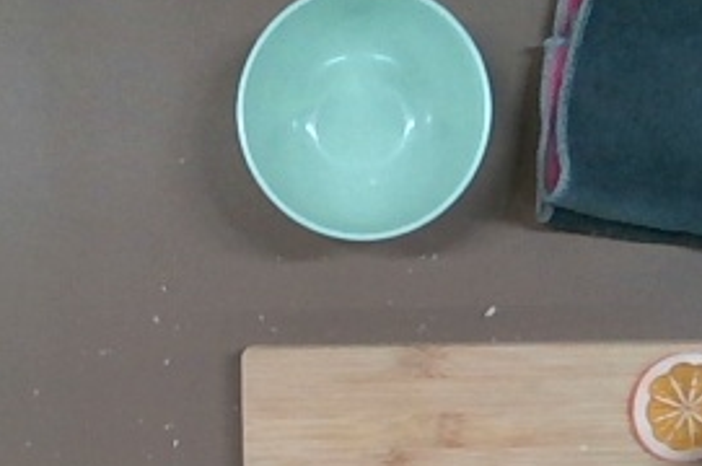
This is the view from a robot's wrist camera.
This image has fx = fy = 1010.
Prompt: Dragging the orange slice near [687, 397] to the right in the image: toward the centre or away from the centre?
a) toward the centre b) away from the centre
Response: b)

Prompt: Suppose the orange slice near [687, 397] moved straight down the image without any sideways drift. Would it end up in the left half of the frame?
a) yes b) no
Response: b)

